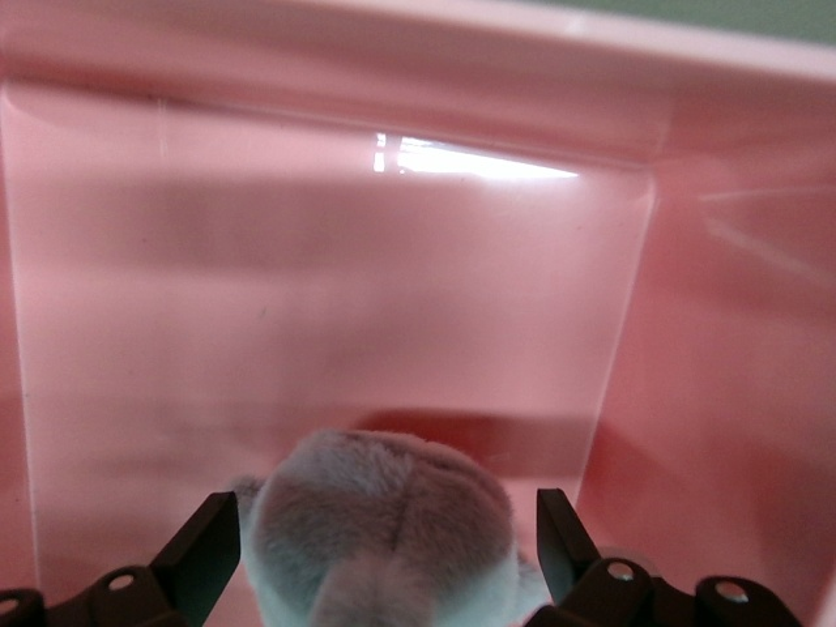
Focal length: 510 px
how far r the fingers from the pink bin seen at (x=327, y=263)
I need it in centimeters.
Answer: Approx. 8.1cm.
